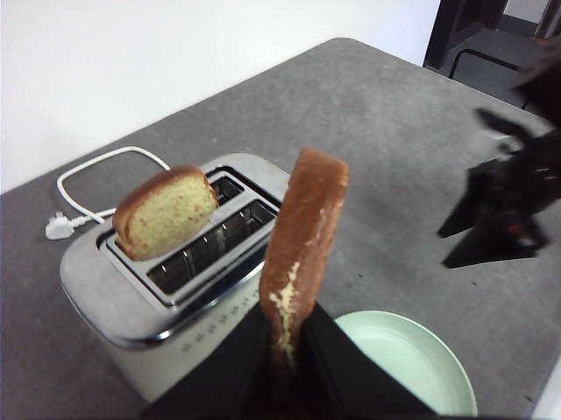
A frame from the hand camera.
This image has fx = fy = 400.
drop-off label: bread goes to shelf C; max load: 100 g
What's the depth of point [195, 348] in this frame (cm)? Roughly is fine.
37
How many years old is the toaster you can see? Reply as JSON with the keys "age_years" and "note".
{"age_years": null, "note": "can't tell from the photo"}
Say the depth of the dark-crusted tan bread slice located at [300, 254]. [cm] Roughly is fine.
10
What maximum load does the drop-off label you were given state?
100 g
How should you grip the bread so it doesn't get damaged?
Gently, without squashing it
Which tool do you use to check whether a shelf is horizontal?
A spirit level
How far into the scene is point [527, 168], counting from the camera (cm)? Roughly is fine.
38
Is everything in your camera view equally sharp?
No, the dark object at the right edge is blurry while the toaster is fairly sharp.
